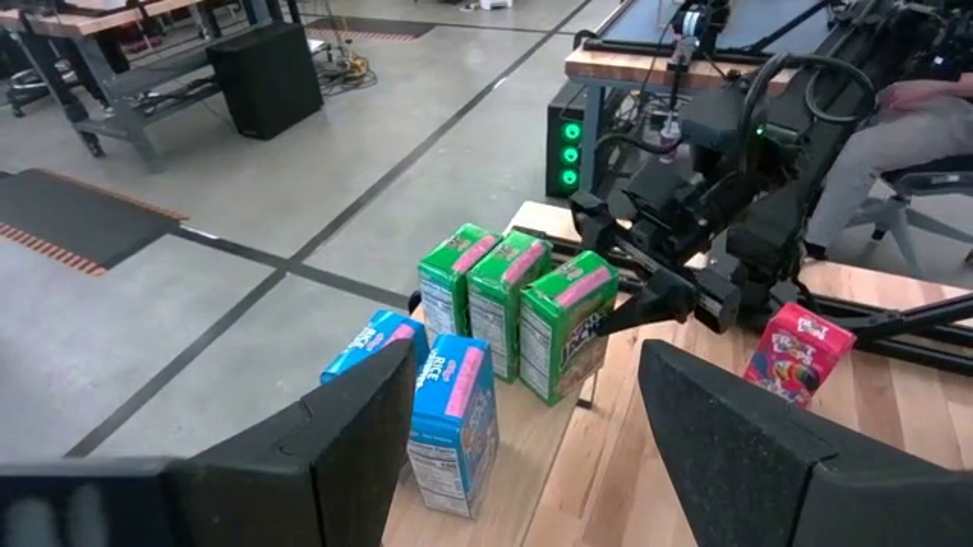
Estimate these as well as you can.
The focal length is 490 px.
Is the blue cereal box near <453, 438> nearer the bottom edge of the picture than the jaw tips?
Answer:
Yes.
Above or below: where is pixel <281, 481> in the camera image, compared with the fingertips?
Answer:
Pixel <281, 481> appears below the fingertips in the camera image.
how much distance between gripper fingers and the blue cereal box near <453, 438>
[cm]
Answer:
About 20.7cm.
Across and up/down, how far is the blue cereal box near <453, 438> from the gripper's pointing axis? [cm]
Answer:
It's 3.2cm to the left and 13.8cm down.
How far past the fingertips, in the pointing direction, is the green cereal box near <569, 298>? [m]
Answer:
The green cereal box near <569, 298>: 0.247m.
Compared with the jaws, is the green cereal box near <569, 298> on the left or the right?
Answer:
The answer is right.
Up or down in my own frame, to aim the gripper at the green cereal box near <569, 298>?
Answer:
Shift down.
